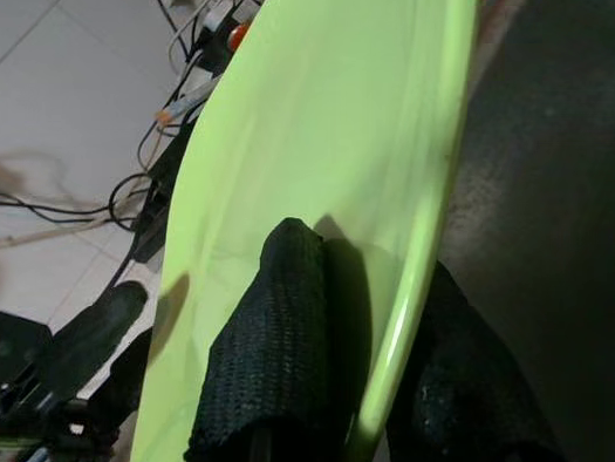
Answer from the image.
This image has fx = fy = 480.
Roughly how far is point [552, 160] from point [501, 226] in the actual scene? Write numbers in words.
Four centimetres

Estimate depth: point [252, 358]. Write numbers in words.
Six centimetres

What depth would a depth sensor at the camera report for point [128, 389]? Write numbers in words.
Twenty-five centimetres

Estimate depth: point [156, 192]. Write numbers in words.
Sixty centimetres

Which is the far one, point [26, 447] or point [452, 236]?
Point [26, 447]

Check whether the distance from the camera to point [501, 226] exceeds 30 centimetres. Reply YES or NO.
NO

Camera distance of point [552, 160]? Write numbers in words.
Twenty-one centimetres

